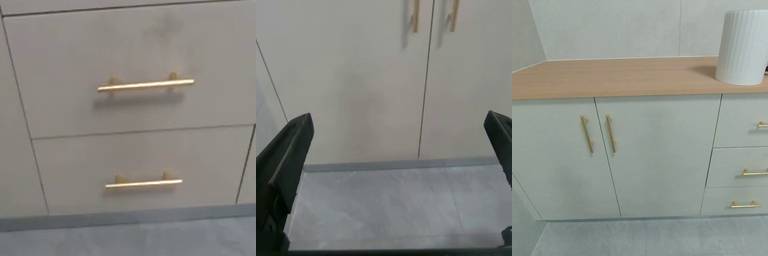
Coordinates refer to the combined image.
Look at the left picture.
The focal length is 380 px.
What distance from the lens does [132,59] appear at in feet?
1.98

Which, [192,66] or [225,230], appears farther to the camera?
[225,230]

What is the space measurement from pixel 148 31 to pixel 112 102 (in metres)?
0.14

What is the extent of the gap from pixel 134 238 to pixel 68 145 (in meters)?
0.30

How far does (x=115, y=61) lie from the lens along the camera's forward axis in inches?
23.80

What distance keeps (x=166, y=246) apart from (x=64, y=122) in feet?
1.25

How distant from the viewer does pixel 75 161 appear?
0.73 m

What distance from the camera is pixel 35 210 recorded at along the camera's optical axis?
0.81m

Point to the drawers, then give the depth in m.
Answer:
(81,51), 0.588 m

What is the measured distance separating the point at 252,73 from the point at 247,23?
90 mm

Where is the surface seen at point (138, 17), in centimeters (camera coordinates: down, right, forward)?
(-15.9, 1.3, 56.3)

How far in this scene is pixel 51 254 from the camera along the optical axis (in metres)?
0.83

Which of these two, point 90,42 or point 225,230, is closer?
point 90,42

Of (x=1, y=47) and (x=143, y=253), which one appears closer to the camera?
(x=1, y=47)

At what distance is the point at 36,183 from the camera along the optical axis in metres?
0.76

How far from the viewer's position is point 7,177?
74.3 cm

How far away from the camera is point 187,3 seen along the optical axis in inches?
22.03

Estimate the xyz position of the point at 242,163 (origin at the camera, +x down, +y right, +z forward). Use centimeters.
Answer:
(7.3, 22.7, 77.0)
